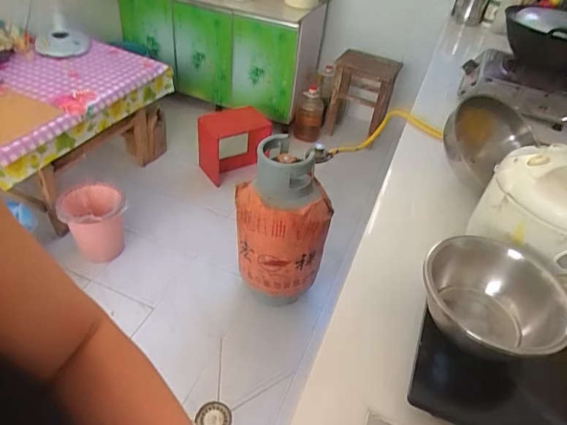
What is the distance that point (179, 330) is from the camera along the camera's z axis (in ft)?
5.367

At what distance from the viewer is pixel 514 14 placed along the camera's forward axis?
1.340 m

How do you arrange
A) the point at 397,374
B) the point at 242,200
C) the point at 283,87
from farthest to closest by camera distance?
the point at 283,87 > the point at 242,200 > the point at 397,374

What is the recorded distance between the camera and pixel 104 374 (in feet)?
1.185

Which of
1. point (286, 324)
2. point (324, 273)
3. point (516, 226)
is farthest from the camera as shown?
point (324, 273)

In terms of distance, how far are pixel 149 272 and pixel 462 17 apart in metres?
2.162

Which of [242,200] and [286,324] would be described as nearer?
[242,200]

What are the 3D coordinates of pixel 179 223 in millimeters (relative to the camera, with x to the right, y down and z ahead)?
(-512, 52, 2048)

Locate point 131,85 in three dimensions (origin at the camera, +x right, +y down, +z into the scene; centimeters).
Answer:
(-70.0, -58.3, 191.5)

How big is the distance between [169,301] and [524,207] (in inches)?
54.79

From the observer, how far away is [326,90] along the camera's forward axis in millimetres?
2443

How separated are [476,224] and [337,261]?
1105 mm

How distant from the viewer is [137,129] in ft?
7.083

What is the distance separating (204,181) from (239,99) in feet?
2.201

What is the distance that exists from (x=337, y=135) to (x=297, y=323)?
52.45 inches

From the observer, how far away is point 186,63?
2.635 meters

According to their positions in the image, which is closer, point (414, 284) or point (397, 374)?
point (397, 374)

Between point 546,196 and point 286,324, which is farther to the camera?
point 286,324

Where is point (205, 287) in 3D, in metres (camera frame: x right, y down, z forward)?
(-0.332, 0.320, 1.777)

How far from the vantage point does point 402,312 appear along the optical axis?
0.755 metres

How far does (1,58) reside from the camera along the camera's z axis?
1823mm

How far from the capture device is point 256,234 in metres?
1.402

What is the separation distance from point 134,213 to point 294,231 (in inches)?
41.30
